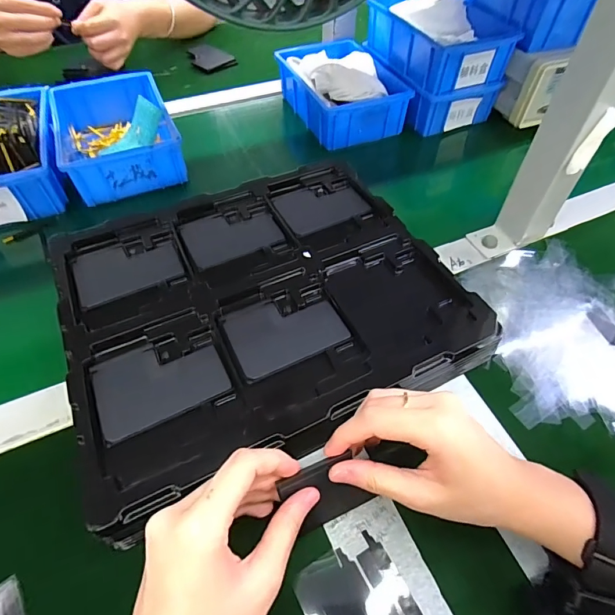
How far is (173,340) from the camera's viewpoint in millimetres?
333

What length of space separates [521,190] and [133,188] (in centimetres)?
44.7

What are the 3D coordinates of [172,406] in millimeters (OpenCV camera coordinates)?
(-97, 72, 301)

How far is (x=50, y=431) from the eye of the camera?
1.099 feet

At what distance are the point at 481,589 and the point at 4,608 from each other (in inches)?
11.79

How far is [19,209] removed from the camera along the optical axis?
47.0 centimetres

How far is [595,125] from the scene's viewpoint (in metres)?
0.334

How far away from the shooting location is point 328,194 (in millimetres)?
453

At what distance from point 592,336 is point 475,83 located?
391 mm

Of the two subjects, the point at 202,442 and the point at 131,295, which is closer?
the point at 202,442

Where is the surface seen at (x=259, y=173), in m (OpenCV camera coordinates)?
(-0.062, -0.177, 0.534)

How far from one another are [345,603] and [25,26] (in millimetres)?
794

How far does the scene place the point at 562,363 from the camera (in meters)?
0.364

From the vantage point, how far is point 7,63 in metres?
0.715

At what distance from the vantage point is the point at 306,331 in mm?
338

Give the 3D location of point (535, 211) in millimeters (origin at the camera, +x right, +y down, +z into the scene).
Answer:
(236, -99, 410)

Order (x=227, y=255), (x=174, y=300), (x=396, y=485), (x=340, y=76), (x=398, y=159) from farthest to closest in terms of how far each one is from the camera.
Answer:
1. (x=398, y=159)
2. (x=340, y=76)
3. (x=227, y=255)
4. (x=174, y=300)
5. (x=396, y=485)

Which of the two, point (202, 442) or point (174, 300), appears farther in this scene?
point (174, 300)

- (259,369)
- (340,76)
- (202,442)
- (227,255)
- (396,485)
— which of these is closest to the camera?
(396,485)

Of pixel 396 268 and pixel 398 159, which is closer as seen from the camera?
pixel 396 268

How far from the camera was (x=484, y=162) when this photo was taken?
0.670 m

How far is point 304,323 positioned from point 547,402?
216 mm

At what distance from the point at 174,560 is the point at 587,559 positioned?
0.733 ft
